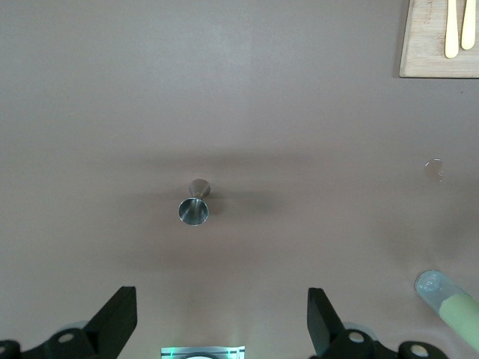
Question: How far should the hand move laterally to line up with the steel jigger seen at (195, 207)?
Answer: Left: 2.5 inches.

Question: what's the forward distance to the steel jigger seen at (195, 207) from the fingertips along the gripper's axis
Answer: Approx. 11.8 inches.

